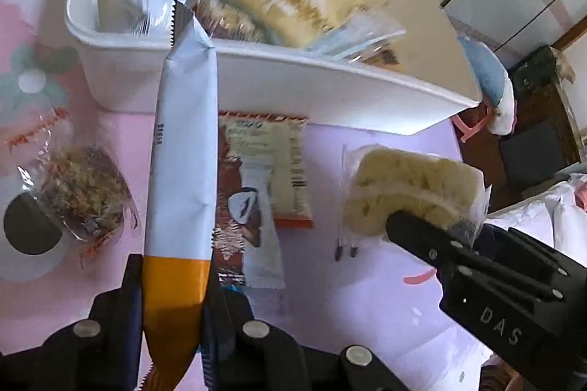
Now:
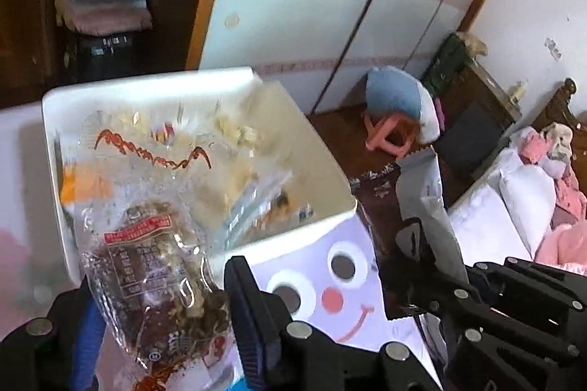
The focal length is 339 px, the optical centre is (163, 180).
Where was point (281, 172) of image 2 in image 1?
[393, 24]
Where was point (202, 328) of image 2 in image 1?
moved
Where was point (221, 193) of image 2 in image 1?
[318, 10]
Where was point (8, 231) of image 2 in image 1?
[17, 7]
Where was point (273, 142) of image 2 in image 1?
[379, 9]
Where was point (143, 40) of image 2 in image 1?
out of view
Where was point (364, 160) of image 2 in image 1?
hidden
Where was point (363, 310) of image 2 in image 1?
hidden
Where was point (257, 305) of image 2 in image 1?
on the gripper
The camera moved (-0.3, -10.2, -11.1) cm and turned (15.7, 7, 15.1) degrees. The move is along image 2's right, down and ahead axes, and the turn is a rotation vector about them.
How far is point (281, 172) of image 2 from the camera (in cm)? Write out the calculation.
Same point in image 1: (393, 24)
Lens distortion: too large to triangulate
Depth ≈ 38.5 cm
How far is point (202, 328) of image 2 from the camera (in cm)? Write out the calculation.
Same point in image 1: it moved, so can't triangulate
Depth ≈ 8.8 cm
